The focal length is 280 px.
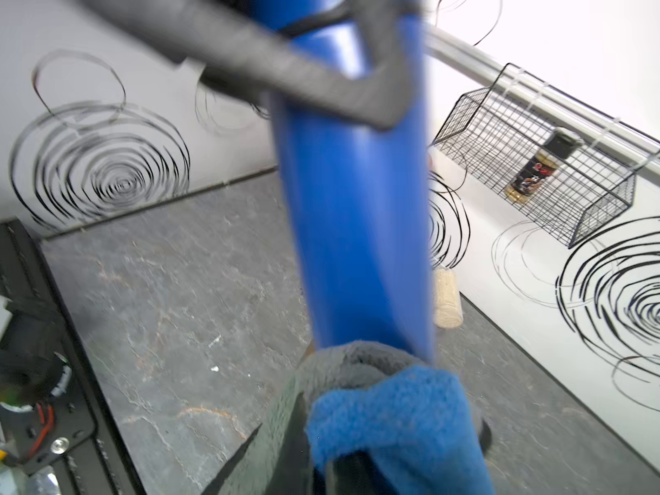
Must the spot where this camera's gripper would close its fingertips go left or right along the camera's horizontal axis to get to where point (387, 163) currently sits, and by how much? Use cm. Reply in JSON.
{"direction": "right", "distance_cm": 2.2}

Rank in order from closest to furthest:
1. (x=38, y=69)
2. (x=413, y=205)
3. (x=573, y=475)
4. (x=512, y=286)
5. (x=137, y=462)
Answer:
(x=413, y=205) < (x=137, y=462) < (x=38, y=69) < (x=573, y=475) < (x=512, y=286)

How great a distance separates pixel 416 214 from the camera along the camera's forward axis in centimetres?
10.2

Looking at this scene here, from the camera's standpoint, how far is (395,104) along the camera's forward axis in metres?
0.079

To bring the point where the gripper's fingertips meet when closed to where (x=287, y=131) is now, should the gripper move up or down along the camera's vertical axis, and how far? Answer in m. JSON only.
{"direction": "up", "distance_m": 0.086}

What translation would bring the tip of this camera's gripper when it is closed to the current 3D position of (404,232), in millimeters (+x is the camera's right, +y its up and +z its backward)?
(30, 55, -5)

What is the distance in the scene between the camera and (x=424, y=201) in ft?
0.345

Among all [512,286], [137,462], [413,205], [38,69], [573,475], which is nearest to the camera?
[413,205]

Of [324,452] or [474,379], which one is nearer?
[324,452]

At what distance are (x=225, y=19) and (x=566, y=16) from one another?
0.649m

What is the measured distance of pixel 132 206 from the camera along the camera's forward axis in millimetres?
637

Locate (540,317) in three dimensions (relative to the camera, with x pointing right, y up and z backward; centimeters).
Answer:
(48.9, -15.1, -66.8)

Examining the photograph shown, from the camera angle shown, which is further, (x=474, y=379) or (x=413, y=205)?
(x=474, y=379)

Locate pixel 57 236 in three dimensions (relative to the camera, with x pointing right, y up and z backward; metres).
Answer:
(-0.515, 0.019, -0.497)

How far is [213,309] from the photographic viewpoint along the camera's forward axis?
1.659 ft

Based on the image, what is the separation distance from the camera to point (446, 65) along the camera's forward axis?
60.0 cm

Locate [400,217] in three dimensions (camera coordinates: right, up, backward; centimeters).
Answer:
(2.4, 1.0, -9.9)

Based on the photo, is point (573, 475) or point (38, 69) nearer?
point (38, 69)

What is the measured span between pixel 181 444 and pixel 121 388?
0.118 meters

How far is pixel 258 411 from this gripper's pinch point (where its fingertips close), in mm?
399

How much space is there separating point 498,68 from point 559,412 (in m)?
0.664

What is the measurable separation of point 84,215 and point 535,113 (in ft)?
3.010

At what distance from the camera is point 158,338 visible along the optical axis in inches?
17.52

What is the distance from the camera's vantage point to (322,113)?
0.263 ft

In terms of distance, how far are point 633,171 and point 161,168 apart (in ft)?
2.956

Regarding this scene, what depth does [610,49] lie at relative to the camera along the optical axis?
450 mm

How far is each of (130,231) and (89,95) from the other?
0.764 feet
